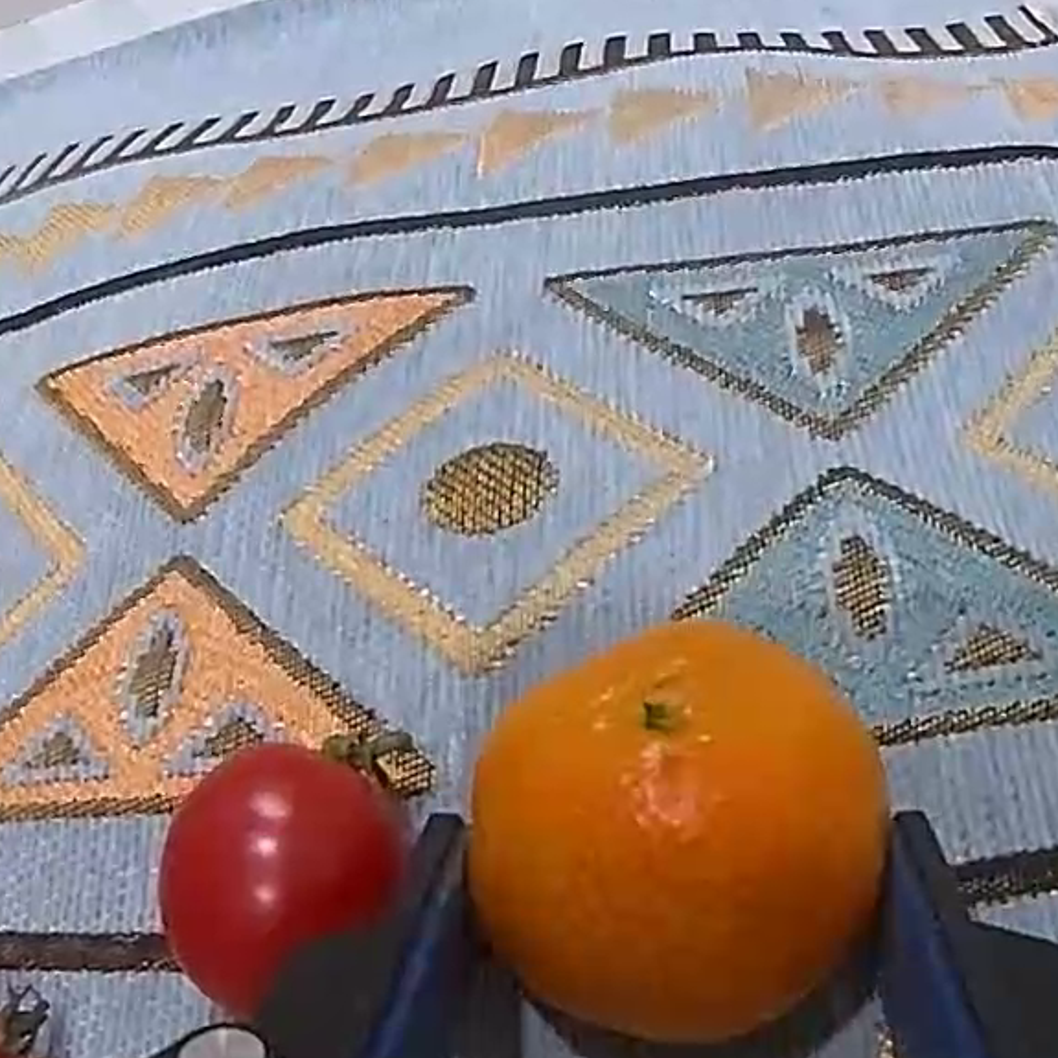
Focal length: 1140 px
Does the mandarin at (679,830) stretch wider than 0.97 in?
Yep.
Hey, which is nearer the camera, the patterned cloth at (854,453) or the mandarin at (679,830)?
The mandarin.
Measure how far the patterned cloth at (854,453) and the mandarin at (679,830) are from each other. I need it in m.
0.077 m.
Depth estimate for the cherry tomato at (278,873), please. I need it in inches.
4.4 in.
